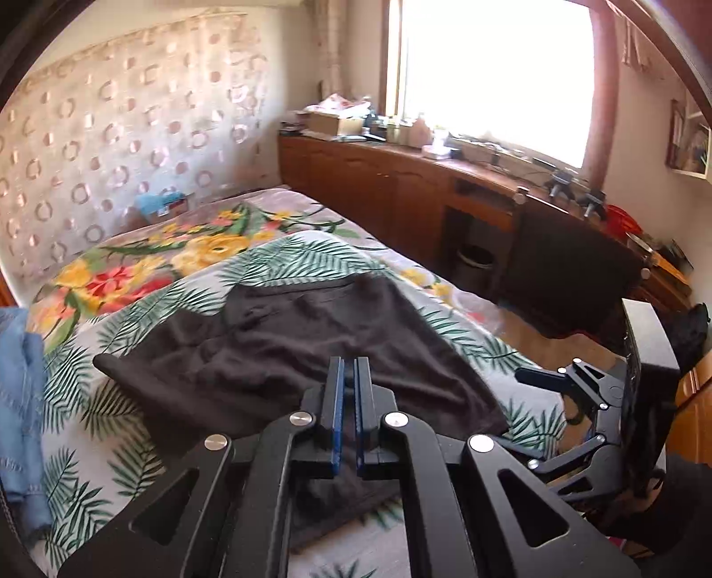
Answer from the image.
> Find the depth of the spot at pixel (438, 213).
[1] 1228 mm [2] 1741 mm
[1] 1228 mm
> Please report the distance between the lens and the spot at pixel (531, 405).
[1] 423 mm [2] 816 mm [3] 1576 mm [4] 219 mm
[4] 219 mm
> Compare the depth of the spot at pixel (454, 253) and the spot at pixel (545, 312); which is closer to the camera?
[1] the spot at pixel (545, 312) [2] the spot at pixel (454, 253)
[1] the spot at pixel (545, 312)
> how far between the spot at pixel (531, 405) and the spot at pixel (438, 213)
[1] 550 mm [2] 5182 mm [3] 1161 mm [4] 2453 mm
[3] 1161 mm
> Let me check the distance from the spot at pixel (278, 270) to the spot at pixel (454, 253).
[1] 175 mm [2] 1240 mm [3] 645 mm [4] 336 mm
[2] 1240 mm
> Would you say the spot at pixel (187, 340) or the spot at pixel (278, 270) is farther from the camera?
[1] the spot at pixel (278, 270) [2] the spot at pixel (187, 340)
[1] the spot at pixel (278, 270)
